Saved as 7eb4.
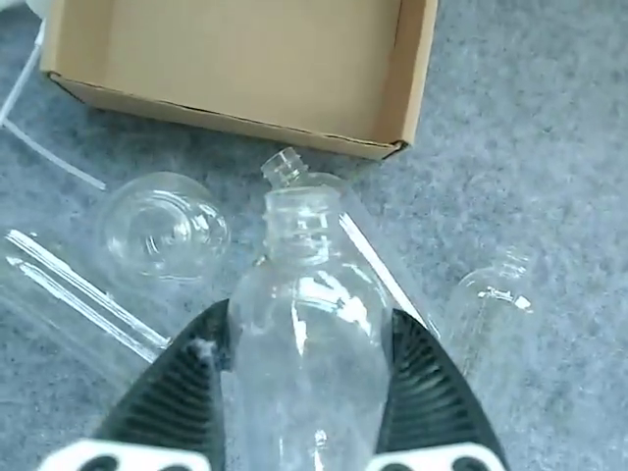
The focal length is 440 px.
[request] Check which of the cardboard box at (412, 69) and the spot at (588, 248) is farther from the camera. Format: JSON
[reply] {"value": "spot at (588, 248)"}
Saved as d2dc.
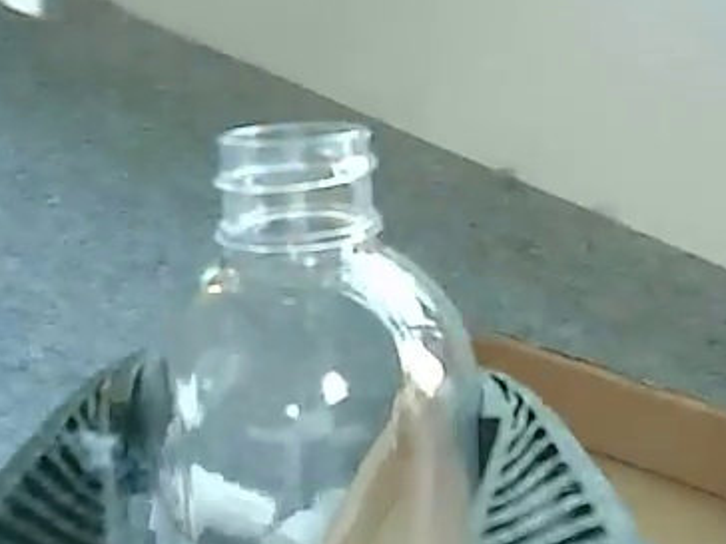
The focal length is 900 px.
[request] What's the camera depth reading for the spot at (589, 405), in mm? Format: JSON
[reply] {"value_mm": 360}
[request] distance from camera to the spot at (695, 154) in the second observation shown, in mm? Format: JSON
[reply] {"value_mm": 487}
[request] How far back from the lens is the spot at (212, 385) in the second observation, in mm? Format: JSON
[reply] {"value_mm": 109}
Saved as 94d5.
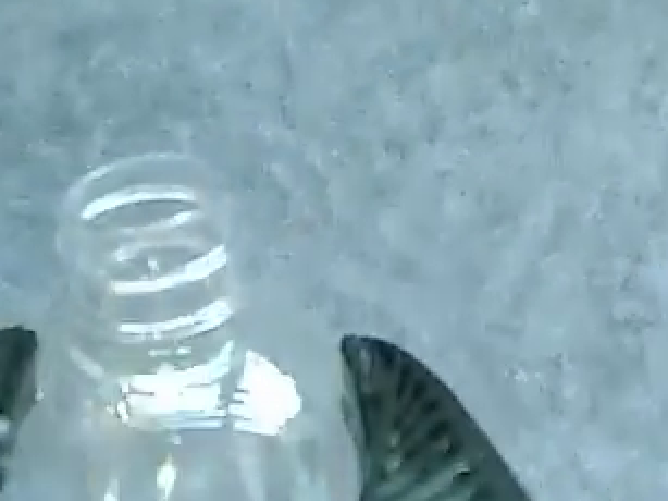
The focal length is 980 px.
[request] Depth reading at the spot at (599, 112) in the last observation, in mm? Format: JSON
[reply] {"value_mm": 308}
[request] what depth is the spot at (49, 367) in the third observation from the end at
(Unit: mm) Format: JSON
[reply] {"value_mm": 211}
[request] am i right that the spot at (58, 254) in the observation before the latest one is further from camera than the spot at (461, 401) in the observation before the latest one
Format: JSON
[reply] {"value": true}
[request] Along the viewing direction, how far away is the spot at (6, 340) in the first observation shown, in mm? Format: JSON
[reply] {"value_mm": 209}
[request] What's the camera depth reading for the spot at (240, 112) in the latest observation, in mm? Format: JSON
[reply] {"value_mm": 277}
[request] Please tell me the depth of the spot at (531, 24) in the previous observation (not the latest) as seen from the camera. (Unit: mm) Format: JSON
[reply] {"value_mm": 513}
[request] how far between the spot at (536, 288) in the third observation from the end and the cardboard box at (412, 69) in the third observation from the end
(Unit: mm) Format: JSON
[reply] {"value_mm": 135}
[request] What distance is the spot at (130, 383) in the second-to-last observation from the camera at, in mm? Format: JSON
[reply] {"value_mm": 115}
